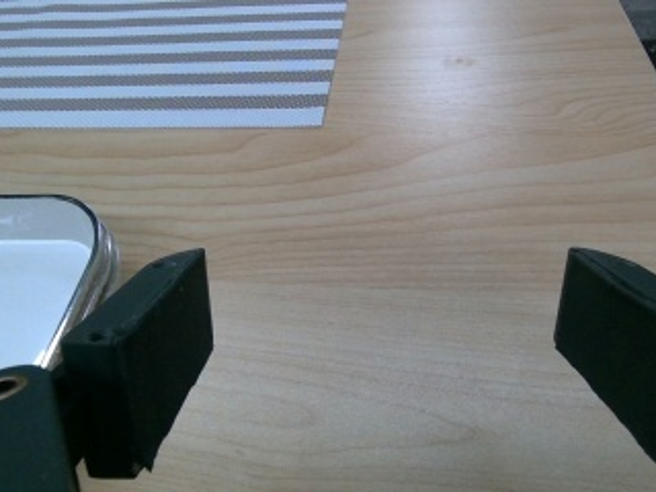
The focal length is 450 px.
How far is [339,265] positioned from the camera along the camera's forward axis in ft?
0.565

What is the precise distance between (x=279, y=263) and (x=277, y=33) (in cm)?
17.4

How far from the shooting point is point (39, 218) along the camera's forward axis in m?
0.172

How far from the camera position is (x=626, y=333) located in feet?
0.241

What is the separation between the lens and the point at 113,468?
67 millimetres

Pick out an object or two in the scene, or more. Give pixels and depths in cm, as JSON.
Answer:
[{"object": "mat", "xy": [124, 62], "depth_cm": 27.7}]

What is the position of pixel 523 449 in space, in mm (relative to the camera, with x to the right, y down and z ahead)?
(57, 60, 127)

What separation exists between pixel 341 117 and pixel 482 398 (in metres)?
0.148

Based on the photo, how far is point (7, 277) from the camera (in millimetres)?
176

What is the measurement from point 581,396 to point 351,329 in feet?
0.248

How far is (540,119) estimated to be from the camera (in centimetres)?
20.7

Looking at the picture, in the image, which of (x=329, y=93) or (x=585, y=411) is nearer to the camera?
(x=585, y=411)

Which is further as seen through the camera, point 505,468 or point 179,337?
point 505,468

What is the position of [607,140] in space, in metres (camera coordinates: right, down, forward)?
(0.126, -0.048, 0.194)

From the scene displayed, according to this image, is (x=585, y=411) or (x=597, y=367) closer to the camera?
(x=597, y=367)

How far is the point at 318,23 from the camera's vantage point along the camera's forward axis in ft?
0.920

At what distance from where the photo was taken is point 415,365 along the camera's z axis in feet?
0.477

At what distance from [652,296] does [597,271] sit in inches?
0.43
